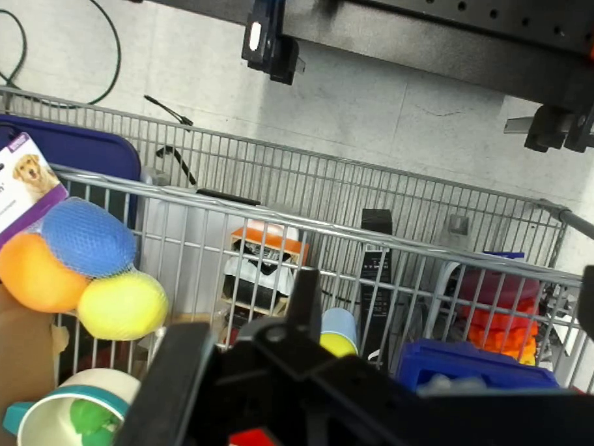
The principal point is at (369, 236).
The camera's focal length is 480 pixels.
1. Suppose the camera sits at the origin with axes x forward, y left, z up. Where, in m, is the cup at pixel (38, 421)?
(0.488, 0.334, -0.191)
